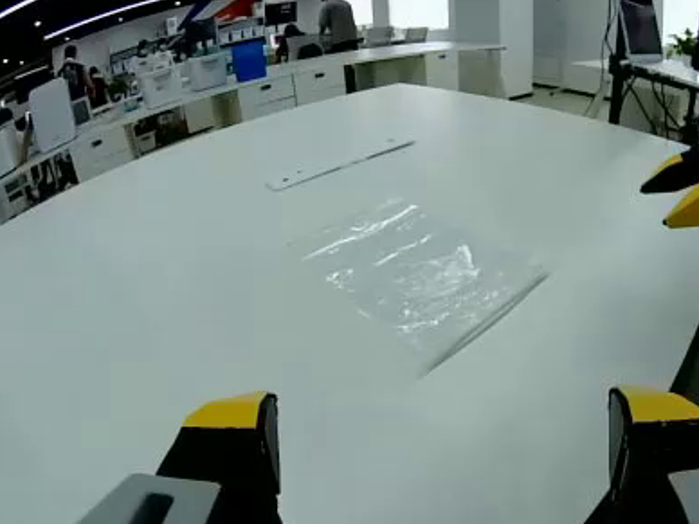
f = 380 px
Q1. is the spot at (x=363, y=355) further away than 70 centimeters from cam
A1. no

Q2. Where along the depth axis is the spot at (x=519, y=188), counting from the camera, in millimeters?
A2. 506

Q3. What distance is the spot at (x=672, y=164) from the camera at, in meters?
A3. 0.212

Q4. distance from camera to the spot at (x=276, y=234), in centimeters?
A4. 49.6

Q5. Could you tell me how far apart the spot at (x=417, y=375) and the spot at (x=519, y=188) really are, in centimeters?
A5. 35.5

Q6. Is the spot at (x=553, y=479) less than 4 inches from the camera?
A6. no

